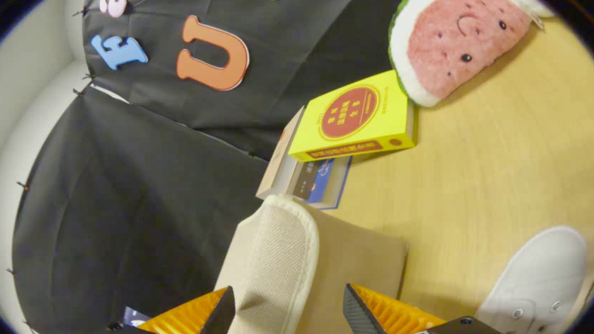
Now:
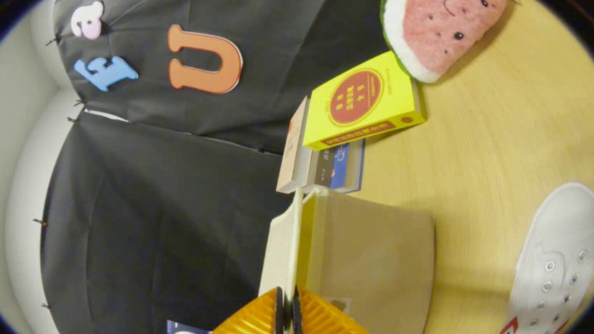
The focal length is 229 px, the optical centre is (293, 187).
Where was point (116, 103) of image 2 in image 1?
[121, 83]
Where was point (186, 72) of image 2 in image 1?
[193, 64]
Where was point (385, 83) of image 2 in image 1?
[381, 101]
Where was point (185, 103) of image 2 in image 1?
[186, 94]
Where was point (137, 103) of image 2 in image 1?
[141, 87]
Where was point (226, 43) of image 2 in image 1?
[237, 41]
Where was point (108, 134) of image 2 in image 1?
[108, 112]
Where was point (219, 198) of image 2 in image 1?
[200, 195]
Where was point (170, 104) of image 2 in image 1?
[172, 93]
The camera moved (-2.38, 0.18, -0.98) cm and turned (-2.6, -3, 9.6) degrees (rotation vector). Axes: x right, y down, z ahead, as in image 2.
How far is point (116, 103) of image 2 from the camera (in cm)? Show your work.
Match in image 1: (121, 83)
Lens distortion: too large to triangulate
Estimated depth ≈ 89.1 cm
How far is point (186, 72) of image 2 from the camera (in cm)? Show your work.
Match in image 1: (193, 64)
Lens distortion: too large to triangulate
Estimated depth ≈ 68.9 cm
